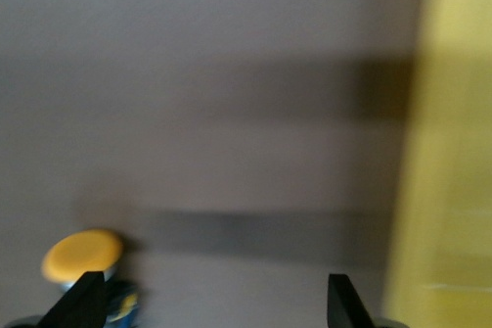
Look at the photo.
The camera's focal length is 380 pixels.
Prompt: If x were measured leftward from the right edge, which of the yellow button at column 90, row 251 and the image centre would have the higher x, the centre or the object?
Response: The object

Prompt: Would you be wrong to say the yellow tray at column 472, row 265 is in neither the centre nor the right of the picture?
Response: Yes

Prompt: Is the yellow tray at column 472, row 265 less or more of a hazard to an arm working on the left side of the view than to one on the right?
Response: Less

